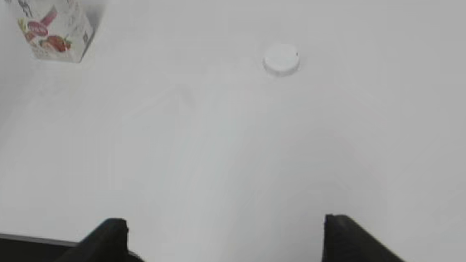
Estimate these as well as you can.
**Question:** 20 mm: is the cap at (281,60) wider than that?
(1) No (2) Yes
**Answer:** (2) Yes

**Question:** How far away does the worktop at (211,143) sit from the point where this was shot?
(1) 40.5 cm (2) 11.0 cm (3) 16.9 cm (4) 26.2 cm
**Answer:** (1) 40.5 cm

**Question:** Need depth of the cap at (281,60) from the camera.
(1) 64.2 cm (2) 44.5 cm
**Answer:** (2) 44.5 cm

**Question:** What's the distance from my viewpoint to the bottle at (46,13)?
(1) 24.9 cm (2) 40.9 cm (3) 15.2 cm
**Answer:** (2) 40.9 cm

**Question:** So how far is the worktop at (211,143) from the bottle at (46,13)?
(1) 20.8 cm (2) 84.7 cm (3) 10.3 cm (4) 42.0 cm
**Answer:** (1) 20.8 cm

